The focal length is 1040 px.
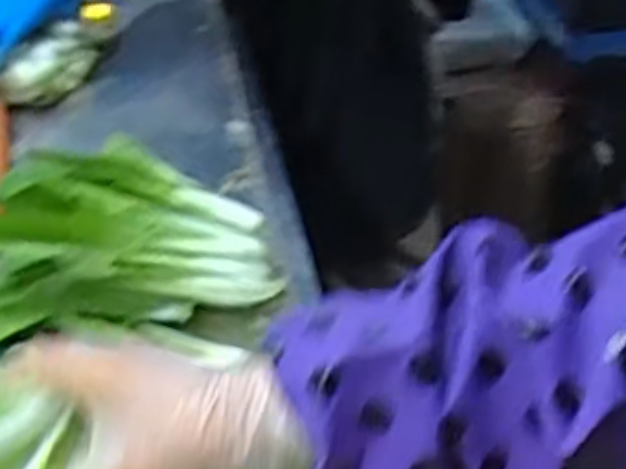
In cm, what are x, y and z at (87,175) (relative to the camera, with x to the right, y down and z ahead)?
(-15.5, -4.1, 70.3)

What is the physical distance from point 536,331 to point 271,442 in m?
0.11

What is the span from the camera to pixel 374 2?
3.155 ft

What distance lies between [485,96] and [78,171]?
0.78 metres

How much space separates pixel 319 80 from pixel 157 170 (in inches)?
16.38

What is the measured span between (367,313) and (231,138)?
491 mm

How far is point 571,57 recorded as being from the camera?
151.3 centimetres

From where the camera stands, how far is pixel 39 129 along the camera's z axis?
2.918ft

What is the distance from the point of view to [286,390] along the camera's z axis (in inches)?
15.09

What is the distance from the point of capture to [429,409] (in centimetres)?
38.4

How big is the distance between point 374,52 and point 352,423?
725 mm

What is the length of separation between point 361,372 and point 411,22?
719mm

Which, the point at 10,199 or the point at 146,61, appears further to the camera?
the point at 146,61

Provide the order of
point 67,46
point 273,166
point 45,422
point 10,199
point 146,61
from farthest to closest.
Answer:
point 146,61, point 67,46, point 273,166, point 10,199, point 45,422

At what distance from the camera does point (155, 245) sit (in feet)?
2.22

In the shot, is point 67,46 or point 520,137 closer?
point 67,46

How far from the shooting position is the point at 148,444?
16.05 inches

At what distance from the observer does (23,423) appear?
0.42 meters

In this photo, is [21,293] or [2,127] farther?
[2,127]

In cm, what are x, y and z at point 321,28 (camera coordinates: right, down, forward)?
(0.7, -19.5, 99.3)

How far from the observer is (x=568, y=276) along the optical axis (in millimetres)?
382

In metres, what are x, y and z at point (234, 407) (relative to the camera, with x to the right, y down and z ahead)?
(-0.033, 0.072, 0.428)

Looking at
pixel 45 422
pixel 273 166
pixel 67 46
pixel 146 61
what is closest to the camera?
pixel 45 422
